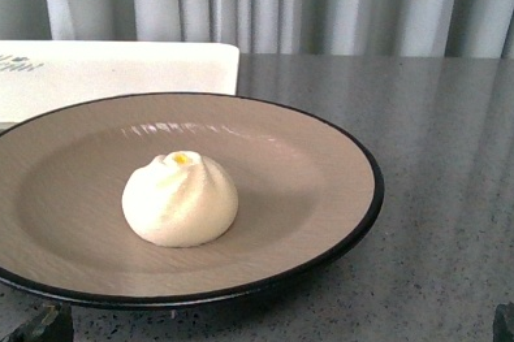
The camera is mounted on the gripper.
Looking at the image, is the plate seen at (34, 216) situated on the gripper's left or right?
Left.

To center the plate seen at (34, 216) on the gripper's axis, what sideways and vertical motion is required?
11.2 cm to the left, 7.4 cm down.

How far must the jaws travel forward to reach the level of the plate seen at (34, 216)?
Approx. 15.7 cm.

